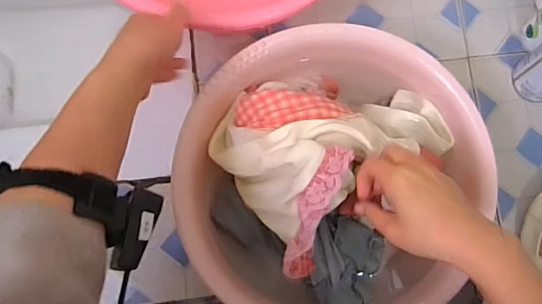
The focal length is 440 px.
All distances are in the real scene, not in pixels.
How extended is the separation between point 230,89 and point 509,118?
0.40 m

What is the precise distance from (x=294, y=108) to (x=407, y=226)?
0.17 meters

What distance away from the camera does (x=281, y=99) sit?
0.48m

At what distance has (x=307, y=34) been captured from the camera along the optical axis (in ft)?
1.74

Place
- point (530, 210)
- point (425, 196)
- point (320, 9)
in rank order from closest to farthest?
point (425, 196) → point (530, 210) → point (320, 9)

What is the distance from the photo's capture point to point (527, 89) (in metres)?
0.61

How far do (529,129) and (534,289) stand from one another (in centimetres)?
37.3

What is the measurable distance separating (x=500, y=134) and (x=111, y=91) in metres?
0.52

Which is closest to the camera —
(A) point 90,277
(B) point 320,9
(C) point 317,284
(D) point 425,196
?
(A) point 90,277

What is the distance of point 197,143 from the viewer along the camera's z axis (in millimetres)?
527

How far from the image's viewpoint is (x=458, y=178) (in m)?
0.51

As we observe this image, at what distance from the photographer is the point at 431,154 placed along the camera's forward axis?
544 millimetres

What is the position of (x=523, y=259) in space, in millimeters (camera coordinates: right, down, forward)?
(206, 88, 332)

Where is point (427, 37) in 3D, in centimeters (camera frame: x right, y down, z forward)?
(24.1, -17.5, 66.1)

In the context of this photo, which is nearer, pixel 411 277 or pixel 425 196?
pixel 425 196

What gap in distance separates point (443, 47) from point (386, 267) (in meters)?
0.35

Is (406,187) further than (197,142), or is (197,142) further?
(197,142)

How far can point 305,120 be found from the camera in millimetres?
457

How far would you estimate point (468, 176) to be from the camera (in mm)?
498

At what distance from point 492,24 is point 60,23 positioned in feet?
2.28

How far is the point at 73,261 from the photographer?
31.5cm

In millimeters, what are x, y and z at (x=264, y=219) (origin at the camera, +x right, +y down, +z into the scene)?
(-5, 75, 487)

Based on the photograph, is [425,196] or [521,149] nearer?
[425,196]
